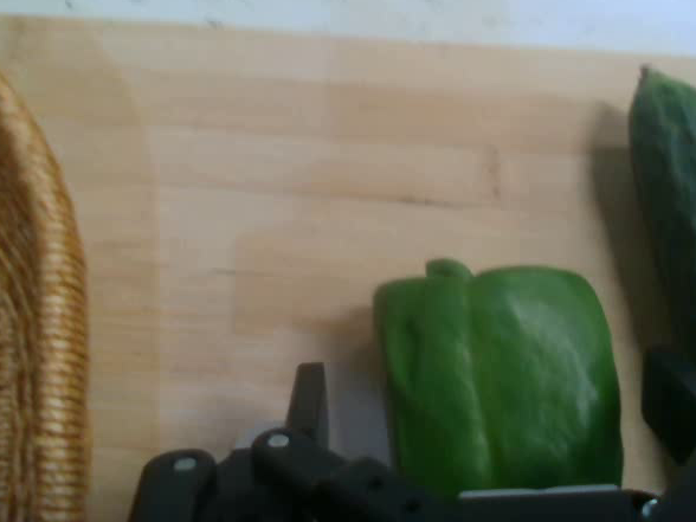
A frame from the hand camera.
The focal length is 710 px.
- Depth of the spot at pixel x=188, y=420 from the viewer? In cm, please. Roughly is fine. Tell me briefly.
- The distance between the lens and the spot at pixel x=188, y=420 is 24 centimetres.
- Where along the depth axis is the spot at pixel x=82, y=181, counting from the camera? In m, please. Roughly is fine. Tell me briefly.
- From the lens, the spot at pixel x=82, y=181 is about 0.27 metres away.
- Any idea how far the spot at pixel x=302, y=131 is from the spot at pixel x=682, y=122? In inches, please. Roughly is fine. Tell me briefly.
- From the spot at pixel x=302, y=131 to the spot at pixel x=682, y=122 it is 5 inches.
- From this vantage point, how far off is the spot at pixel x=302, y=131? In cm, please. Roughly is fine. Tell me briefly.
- Looking through the camera, the spot at pixel x=302, y=131 is about 28 centimetres away.
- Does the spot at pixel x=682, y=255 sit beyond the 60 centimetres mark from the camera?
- No
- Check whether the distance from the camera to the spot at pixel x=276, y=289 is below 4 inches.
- No
